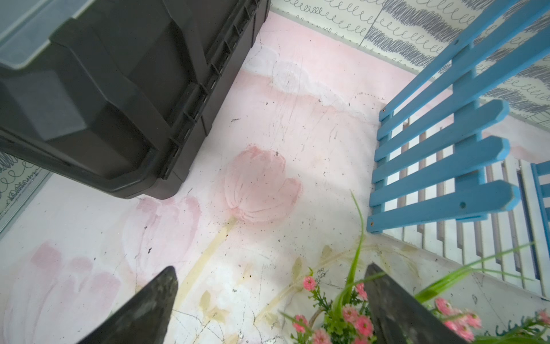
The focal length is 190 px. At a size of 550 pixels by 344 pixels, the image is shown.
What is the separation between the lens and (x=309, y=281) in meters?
0.15

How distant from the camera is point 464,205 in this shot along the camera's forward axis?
0.502ft

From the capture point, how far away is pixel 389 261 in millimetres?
267

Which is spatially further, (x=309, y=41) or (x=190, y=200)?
(x=309, y=41)

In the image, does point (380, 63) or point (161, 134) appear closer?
point (161, 134)

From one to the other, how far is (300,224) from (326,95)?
0.717 feet

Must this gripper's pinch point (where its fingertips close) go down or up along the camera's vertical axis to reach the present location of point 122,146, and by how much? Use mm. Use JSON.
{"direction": "up", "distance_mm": 64}

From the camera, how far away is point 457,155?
170mm

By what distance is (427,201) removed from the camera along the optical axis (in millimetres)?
185

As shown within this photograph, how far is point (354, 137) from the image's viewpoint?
1.068 ft

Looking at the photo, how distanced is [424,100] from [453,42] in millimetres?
64

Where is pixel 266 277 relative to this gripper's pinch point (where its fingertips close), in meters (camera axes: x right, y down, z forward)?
(-0.007, 0.077, 0.144)

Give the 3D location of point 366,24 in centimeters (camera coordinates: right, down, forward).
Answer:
(19.4, -27.4, 39.3)

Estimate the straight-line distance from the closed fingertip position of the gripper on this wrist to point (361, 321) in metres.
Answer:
0.06

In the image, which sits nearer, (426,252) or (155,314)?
(155,314)

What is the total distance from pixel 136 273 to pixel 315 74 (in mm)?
389

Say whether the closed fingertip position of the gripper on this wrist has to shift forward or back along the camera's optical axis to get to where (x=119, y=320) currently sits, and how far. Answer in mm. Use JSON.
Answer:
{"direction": "back", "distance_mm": 32}

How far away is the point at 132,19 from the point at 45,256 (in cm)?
26.3

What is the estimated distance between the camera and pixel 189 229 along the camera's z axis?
9.61 inches

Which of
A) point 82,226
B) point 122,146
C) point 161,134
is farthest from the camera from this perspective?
point 82,226

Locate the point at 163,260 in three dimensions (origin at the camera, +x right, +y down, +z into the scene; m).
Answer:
(-0.128, 0.103, 0.229)

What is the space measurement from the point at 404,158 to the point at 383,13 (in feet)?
0.98

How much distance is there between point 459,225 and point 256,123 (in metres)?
0.34

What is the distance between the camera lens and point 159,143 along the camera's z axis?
0.15 metres

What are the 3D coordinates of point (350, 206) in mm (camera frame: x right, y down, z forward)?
(116, 53, 285)

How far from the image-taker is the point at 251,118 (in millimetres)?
308

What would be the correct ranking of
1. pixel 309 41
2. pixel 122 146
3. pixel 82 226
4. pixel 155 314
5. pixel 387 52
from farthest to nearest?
pixel 387 52 > pixel 309 41 > pixel 82 226 > pixel 122 146 > pixel 155 314
